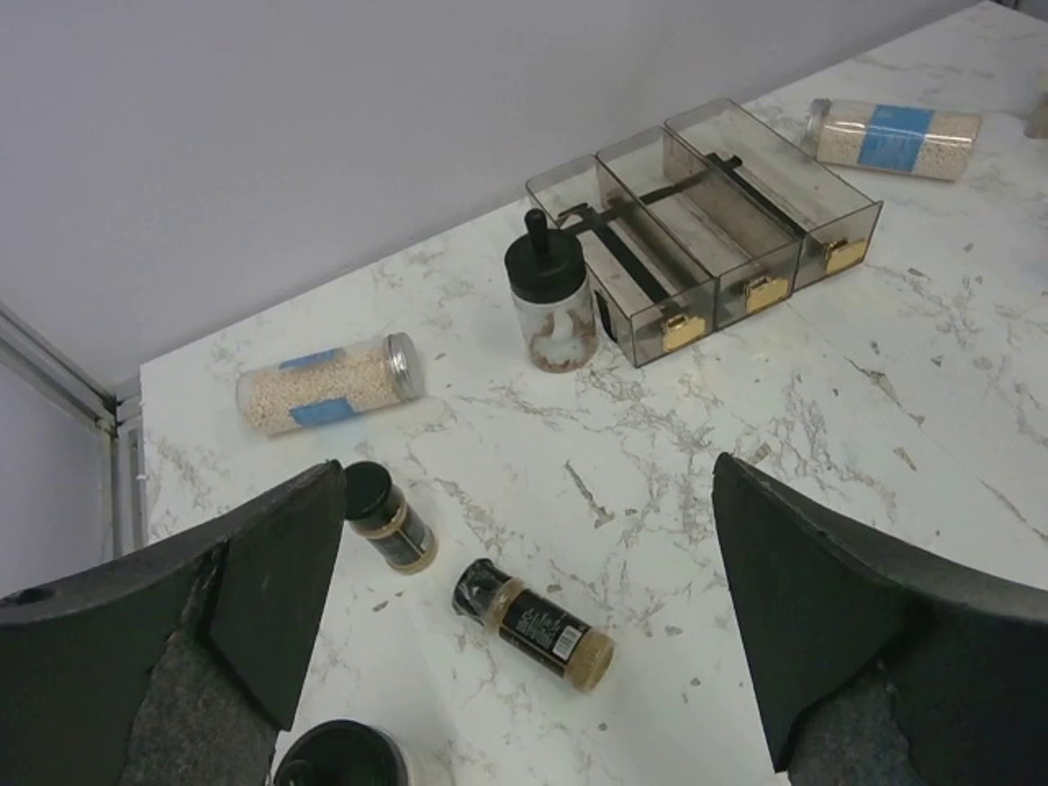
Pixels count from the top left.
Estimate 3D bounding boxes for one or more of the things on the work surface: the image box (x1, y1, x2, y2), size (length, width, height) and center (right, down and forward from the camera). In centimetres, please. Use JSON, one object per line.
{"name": "spice jar", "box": [504, 210, 598, 373], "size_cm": [6.1, 5.0, 12.5], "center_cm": [2.4, -6.9, 52.5]}
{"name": "clear plastic jar with grains", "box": [514, 285, 598, 372], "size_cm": [6.1, 2.2, 7.9], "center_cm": [3.2, -4.5, 53.5]}
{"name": "spice jar", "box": [236, 332, 424, 436], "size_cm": [15.4, 4.8, 5.4], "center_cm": [-16.2, 0.1, 56.2]}

